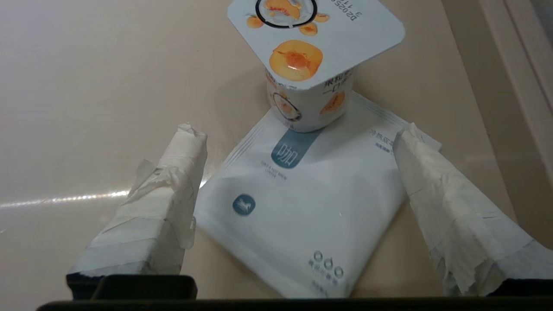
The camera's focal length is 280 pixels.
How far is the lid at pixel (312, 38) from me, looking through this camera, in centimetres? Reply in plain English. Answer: The estimated depth of the lid at pixel (312, 38) from the camera is 11.0 centimetres.
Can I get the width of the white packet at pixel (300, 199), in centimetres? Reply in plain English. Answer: From the image, the width of the white packet at pixel (300, 199) is estimated at 8.9 centimetres.
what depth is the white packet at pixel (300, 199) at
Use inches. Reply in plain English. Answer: The depth of the white packet at pixel (300, 199) is 5.7 inches.
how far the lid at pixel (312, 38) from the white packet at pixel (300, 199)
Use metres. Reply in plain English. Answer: A string stretched from the lid at pixel (312, 38) to the white packet at pixel (300, 199) would measure 0.077 metres.
